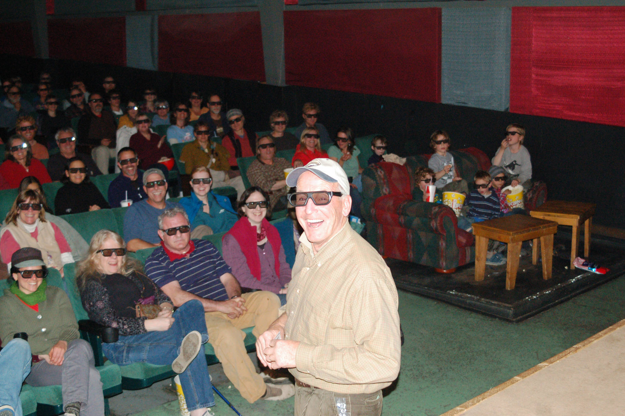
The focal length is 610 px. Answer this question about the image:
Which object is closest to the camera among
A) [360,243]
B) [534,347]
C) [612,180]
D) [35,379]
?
[360,243]

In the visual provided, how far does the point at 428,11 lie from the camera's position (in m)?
7.25

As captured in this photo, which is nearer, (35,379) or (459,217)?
(35,379)

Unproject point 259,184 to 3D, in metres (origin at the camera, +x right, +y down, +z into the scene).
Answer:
(-0.53, -0.23, 6.07)

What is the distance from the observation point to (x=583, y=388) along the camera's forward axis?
7.66 feet

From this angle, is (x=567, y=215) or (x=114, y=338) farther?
(x=567, y=215)

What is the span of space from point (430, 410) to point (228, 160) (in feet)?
14.0

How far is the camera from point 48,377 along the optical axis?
3203 mm

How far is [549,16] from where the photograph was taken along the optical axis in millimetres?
6230

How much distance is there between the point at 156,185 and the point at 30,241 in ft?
3.18

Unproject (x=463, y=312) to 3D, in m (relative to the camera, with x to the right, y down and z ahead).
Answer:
(1.20, 0.82, 4.83)

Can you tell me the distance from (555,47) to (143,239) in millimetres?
4529

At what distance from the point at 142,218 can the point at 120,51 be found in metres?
8.76

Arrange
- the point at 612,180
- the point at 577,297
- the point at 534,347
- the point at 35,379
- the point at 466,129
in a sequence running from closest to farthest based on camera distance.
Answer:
the point at 35,379 < the point at 534,347 < the point at 577,297 < the point at 612,180 < the point at 466,129

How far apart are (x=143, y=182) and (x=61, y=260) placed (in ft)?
2.78

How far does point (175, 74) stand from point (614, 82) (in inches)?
302

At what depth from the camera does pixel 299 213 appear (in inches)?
75.4

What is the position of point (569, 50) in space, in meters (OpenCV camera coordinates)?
(2.59, -1.59, 6.14)

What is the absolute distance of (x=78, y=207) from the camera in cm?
523

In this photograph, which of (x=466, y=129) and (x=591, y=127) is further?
(x=466, y=129)

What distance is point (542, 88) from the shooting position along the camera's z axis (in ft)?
21.2

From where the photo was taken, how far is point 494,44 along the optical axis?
6.69m

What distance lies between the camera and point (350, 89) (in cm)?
849
